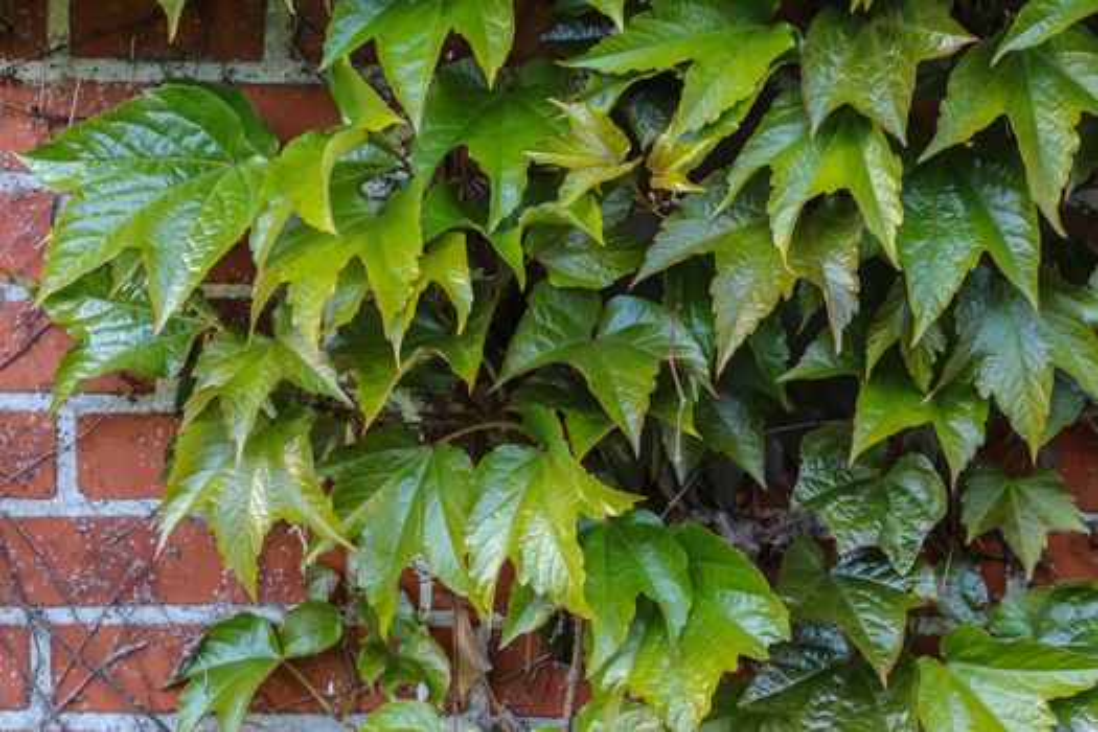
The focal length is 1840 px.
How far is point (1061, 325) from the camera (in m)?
1.181
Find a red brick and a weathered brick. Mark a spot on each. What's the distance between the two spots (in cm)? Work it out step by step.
Red brick: pixel (118, 666), depth ≈ 133.1 cm
Weathered brick: pixel (122, 454), depth ≈ 131.8 cm
Gap across the image ≈ 15.3 cm
Depth gap = 133.1 − 131.8 = 1.3 cm
Distance = √(gap across the image² + depth gap²) = √(15.3² + 1.3²) = 15.4 cm
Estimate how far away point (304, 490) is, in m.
1.178
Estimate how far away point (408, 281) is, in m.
1.112
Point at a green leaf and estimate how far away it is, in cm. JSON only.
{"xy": [155, 189], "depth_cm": 116.4}
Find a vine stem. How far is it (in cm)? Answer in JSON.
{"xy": [482, 429], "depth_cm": 126.4}
